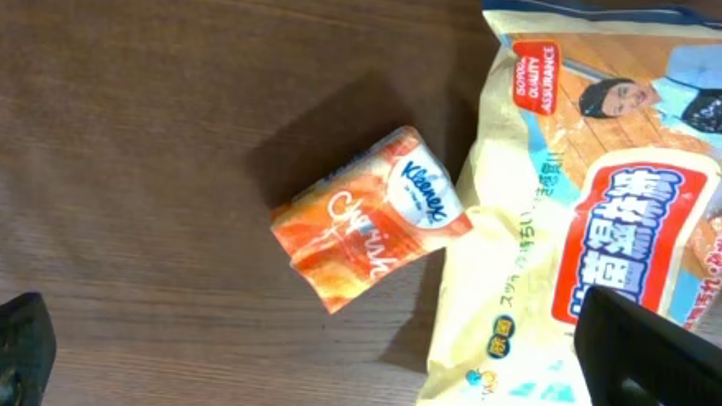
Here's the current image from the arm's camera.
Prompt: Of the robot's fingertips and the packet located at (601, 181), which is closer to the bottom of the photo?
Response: The robot's fingertips

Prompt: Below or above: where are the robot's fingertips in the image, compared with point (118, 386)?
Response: Above

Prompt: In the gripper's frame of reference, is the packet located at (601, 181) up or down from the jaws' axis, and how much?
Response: 1.8 inches down

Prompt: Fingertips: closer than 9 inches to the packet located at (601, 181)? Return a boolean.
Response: True

